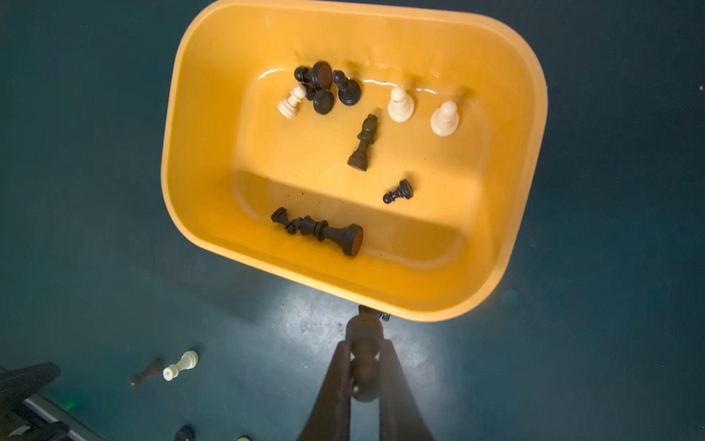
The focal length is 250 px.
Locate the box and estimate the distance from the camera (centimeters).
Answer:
(198, 152), 20.3 centimeters

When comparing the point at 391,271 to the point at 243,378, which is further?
the point at 243,378

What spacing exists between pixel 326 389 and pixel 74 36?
0.477m

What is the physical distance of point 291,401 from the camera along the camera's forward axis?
249 millimetres

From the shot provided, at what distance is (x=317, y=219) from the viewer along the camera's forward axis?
0.227 m

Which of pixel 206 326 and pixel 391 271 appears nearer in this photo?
pixel 391 271

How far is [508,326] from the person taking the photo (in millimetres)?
199

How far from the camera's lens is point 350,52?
18.5 centimetres

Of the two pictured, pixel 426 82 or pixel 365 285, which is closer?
pixel 365 285

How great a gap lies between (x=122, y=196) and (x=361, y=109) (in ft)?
0.985

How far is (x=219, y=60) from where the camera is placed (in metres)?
0.192

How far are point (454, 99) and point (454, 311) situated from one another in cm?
15.1

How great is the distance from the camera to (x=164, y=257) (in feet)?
0.922

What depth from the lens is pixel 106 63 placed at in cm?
29.0

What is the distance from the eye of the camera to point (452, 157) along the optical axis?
0.201 metres

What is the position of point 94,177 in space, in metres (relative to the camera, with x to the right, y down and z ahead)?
(-0.321, -0.045, 0.302)

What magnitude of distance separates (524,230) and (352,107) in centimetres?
17.1

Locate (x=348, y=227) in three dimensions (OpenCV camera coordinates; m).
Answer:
(-0.006, 0.008, 0.206)
